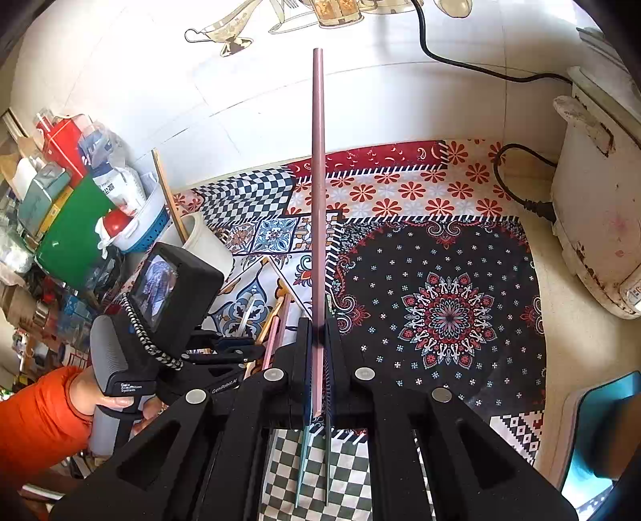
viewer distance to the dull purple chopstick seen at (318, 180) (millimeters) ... 96
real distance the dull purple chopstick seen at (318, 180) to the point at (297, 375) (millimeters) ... 74
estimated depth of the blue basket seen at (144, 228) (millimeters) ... 433
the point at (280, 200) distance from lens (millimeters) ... 409
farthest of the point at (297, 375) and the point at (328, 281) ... point at (328, 281)
